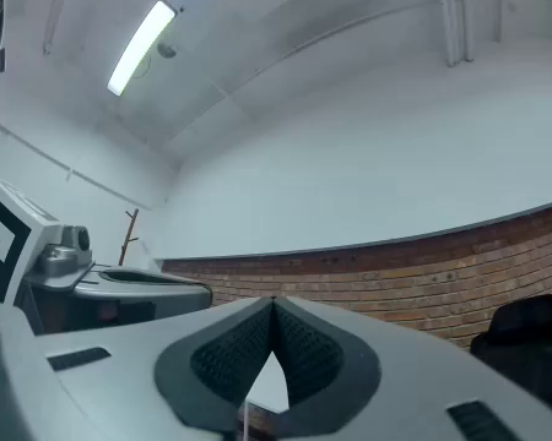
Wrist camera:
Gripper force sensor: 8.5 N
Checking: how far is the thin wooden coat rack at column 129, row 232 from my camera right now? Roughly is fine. roughly 1.4 meters
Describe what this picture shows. A wide-angle view from a gripper shows a room with white upper walls, a band of brick below, a lit ceiling fixture, a wooden stand and some grey and black equipment.
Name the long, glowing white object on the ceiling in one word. Light
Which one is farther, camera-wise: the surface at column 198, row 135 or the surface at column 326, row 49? the surface at column 198, row 135
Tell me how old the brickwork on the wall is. Can't tell from the photo.
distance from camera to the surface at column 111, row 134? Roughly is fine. roughly 2.0 meters
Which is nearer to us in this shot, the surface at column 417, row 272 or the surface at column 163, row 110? the surface at column 417, row 272
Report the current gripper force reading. The gripper force reading is 8.5 N.
